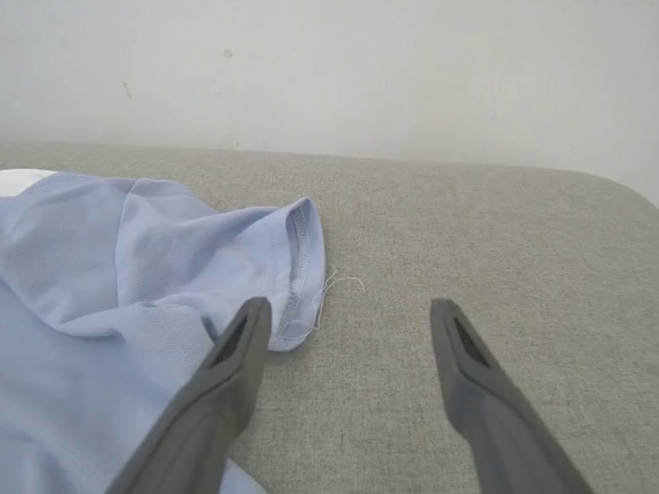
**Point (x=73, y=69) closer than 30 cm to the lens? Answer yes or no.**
No.

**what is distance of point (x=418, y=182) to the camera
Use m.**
Somewhere near 0.378 m.

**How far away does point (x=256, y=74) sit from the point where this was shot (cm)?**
About 49.4 cm from the camera.

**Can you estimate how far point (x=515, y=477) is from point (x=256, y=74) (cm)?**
About 50.6 cm, straight-line.

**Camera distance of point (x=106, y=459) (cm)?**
Around 17.5 cm.

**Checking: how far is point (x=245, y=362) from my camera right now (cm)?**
I'd say 8.8 cm.

